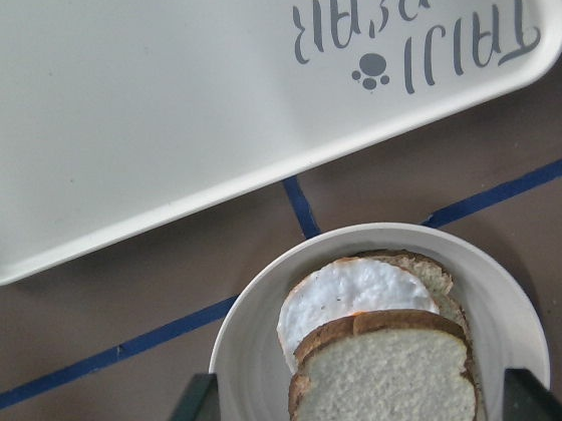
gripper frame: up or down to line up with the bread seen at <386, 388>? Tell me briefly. Move down.
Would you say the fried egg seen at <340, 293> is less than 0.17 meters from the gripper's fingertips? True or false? true
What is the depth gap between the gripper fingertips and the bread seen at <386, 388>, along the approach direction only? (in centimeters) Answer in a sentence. Moving straight along its axis, the tool tip reaches the level of the bread seen at <386, 388> after 8.3 centimeters.
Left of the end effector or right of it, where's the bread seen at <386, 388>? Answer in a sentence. Relative to my fingers, the bread seen at <386, 388> is on my right.
